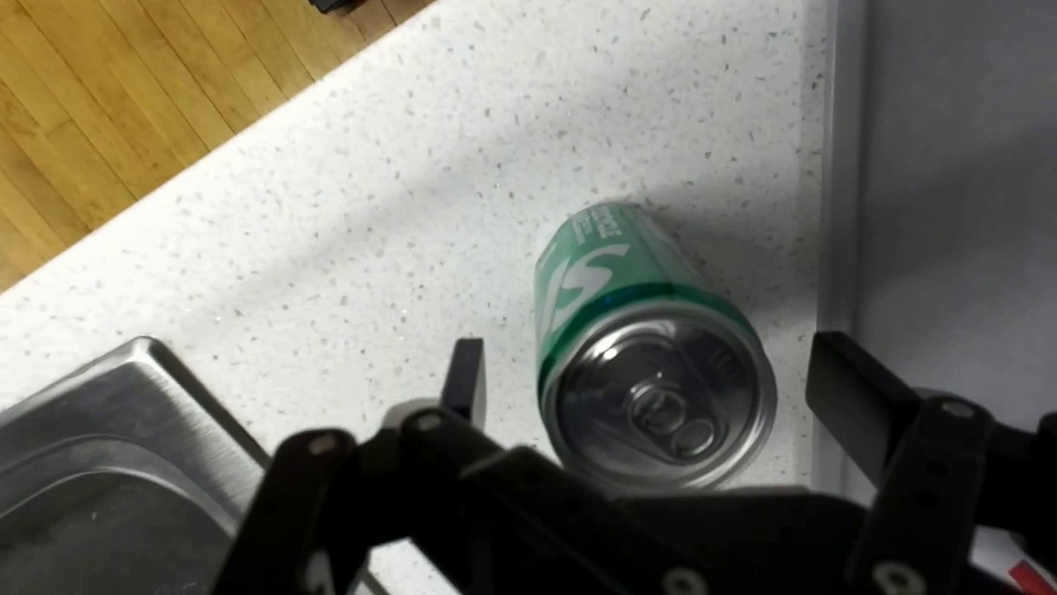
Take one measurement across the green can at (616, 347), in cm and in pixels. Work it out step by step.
Physical span ≈ 5.2 cm
Edges: (536, 351), (760, 342)
Span in the image = √((760 - 536)² + (351 - 342)²) = 224 px
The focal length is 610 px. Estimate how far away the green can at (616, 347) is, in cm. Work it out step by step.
Distance from the camera = focal length · physical span / span in the image = 610 · 5.2 / 224 = 14.2 cm
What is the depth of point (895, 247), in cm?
23.4
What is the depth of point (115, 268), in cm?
24.6
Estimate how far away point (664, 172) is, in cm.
23.0
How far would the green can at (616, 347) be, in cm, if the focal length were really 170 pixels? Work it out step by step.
Distance from the camera = focal length · physical span / span in the image = 170 · 5.2 / 224 = 3.9 cm
